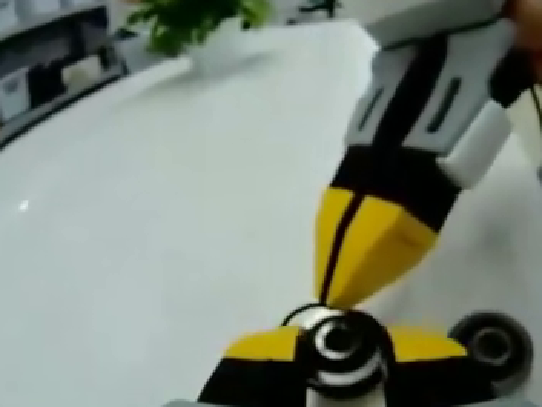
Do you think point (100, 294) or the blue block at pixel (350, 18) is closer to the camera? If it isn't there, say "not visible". not visible
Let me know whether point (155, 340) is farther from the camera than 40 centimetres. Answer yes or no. No.
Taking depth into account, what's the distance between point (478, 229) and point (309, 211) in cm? It comes to 12.2 centimetres.
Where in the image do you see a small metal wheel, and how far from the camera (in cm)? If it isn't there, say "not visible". (340, 361), 12.1 centimetres
